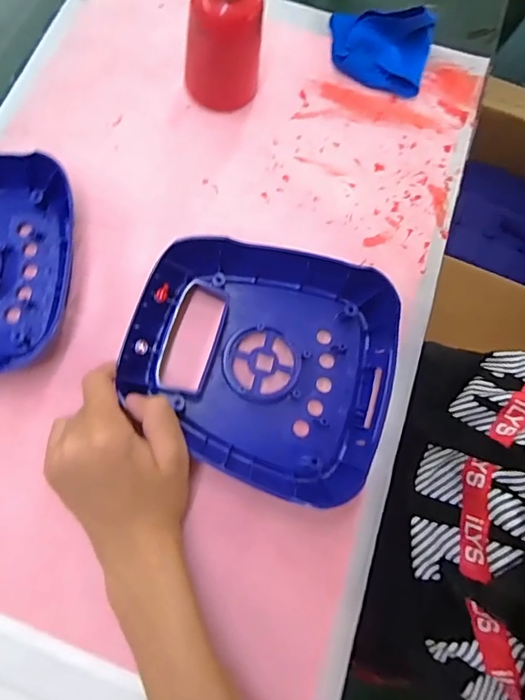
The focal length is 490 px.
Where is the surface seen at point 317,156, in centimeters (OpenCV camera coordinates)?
(4.6, -17.3, 42.8)

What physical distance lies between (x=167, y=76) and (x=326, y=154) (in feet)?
0.543

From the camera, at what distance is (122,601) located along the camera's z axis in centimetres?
28.8

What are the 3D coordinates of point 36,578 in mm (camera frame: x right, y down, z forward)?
(-147, 145, 312)

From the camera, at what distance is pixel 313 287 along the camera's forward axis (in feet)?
1.282

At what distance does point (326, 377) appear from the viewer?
14.76 inches

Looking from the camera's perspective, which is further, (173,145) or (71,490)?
(173,145)

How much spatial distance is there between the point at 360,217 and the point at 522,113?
0.879 meters

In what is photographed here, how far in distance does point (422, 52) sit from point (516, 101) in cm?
78.4

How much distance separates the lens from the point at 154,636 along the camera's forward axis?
285 millimetres

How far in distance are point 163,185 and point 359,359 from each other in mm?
211

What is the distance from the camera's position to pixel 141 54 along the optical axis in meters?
0.431

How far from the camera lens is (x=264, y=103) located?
43.0 cm

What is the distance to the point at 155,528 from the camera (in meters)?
0.292

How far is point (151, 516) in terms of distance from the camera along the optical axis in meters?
0.290

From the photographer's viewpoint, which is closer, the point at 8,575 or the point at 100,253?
the point at 8,575

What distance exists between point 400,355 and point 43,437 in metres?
0.278

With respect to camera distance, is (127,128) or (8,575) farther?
(127,128)

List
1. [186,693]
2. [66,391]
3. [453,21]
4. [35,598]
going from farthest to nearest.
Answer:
[453,21], [66,391], [35,598], [186,693]

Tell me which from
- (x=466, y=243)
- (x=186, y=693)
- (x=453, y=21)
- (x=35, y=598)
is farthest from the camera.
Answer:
(x=466, y=243)

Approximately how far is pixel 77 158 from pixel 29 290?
0.126m

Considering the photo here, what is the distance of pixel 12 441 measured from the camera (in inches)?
13.20

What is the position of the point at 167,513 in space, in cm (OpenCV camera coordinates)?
(-5.8, 9.5, 29.4)
